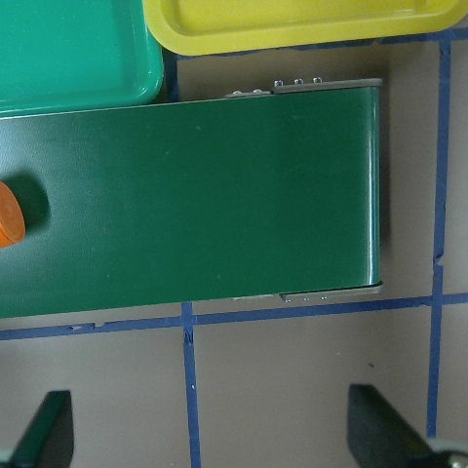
end effector lateral offset to the glossy dark-green conveyor belt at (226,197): Right: 3 centimetres.
end effector to the glossy dark-green conveyor belt axial: 19 centimetres.
wrist frame vert delta from the tool axis to the glossy dark-green conveyor belt: Up: 6 centimetres.
